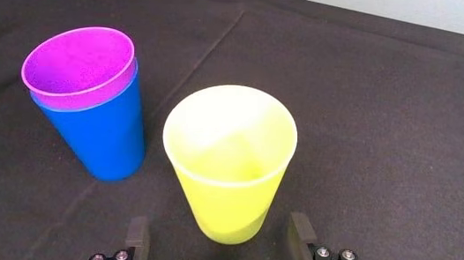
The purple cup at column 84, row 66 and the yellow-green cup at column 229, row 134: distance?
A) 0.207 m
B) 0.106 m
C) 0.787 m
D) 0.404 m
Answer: B
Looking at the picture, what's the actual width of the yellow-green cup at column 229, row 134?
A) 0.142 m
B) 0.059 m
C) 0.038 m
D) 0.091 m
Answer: B
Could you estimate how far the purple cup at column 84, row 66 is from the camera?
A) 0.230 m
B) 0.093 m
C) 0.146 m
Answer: A
